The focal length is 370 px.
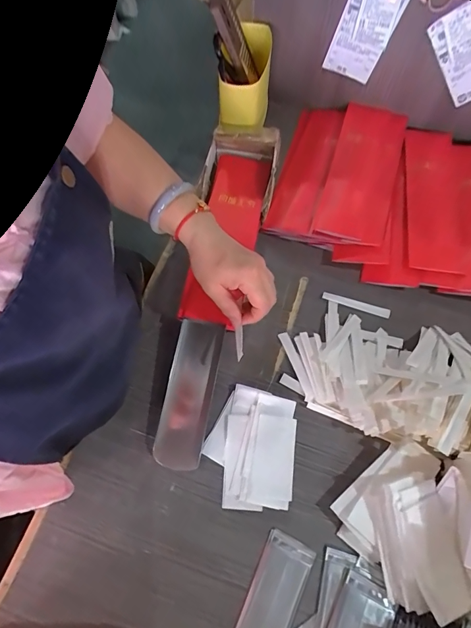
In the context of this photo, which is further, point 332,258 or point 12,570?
point 332,258

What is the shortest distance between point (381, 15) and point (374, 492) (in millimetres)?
654

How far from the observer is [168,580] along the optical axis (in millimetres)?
370

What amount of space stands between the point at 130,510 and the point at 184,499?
60 millimetres

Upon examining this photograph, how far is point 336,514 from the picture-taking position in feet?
1.258

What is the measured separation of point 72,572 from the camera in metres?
0.373

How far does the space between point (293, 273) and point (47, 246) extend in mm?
349

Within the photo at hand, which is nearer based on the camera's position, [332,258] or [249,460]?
[249,460]

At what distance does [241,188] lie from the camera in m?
0.565

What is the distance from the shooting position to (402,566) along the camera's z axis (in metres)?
0.346

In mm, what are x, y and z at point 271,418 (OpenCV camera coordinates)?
(43, 123, 430)

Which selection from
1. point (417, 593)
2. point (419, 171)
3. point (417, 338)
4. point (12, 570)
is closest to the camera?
point (417, 593)

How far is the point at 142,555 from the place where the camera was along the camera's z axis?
1.246ft

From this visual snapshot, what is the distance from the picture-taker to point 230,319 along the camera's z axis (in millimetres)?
423

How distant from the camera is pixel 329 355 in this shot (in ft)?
1.487

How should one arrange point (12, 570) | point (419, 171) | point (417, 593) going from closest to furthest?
point (417, 593), point (12, 570), point (419, 171)

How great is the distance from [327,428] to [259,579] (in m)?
0.174

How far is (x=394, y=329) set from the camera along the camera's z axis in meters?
0.485

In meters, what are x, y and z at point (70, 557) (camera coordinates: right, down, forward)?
(-0.174, 0.256, 0.379)

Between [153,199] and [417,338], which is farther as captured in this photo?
[417,338]

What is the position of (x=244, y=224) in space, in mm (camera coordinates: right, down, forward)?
(14, -132, 545)

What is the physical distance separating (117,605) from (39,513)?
0.416 feet

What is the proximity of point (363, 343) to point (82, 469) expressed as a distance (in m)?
0.373
